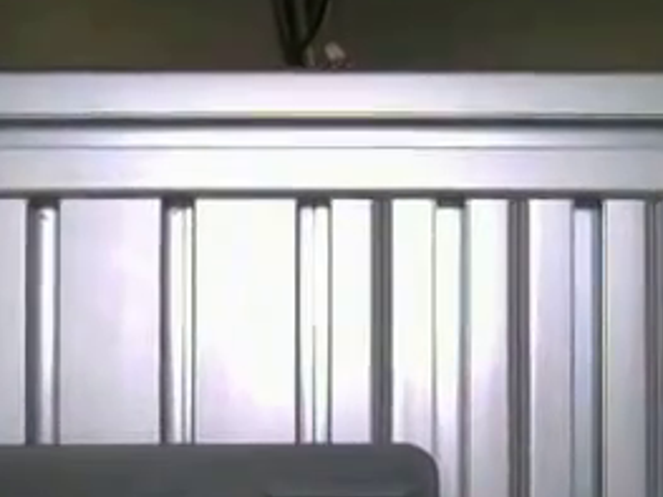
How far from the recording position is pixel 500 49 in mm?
1132

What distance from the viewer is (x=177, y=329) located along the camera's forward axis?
28.8 cm

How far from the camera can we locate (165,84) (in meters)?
0.297

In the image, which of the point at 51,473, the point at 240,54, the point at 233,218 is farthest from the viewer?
the point at 240,54

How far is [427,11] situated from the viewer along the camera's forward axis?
1.140m

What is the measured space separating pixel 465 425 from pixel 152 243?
105mm

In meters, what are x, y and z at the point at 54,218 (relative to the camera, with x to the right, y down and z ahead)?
(-0.081, -0.008, 0.295)

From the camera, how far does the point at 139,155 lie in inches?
11.61

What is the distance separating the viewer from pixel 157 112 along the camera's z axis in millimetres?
296

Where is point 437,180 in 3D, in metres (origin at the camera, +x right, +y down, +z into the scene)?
(0.031, -0.019, 0.293)

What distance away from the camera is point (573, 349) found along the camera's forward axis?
287 mm

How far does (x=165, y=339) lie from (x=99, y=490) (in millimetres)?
47

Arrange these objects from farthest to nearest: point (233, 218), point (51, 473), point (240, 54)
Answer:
point (240, 54) > point (233, 218) > point (51, 473)

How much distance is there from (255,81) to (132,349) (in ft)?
0.280

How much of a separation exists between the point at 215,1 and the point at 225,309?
927 millimetres

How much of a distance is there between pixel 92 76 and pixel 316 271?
84mm

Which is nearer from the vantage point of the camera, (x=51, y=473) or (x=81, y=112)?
(x=51, y=473)

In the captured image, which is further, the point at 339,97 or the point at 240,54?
the point at 240,54

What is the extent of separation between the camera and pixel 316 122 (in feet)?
0.976

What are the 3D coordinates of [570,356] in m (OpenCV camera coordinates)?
(0.069, 0.032, 0.287)

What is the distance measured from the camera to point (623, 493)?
0.280 meters

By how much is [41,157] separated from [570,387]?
16.8cm

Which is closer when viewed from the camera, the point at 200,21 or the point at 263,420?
the point at 263,420
